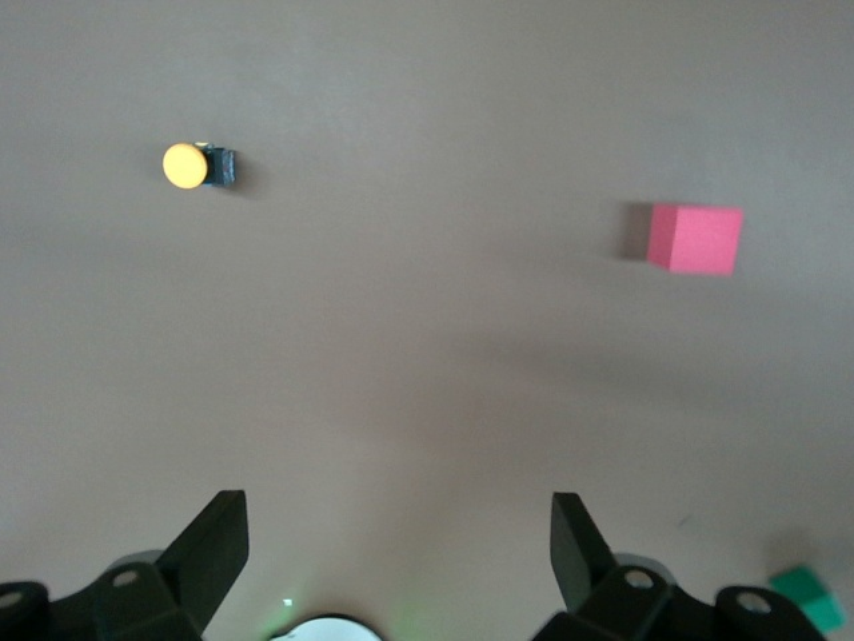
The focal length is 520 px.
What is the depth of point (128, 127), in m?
0.522
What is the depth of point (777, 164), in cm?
50.7
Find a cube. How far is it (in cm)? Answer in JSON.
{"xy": [691, 237], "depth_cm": 47.3}
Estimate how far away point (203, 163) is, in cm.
45.7
